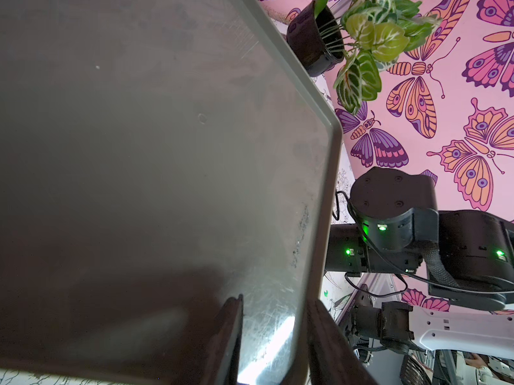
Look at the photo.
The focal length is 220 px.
**What is the distance that the fingertips are from the black plant pot seen at (304, 39)?
(A) 2293 millimetres (B) 1228 millimetres (C) 658 millimetres (D) 352 millimetres**
D

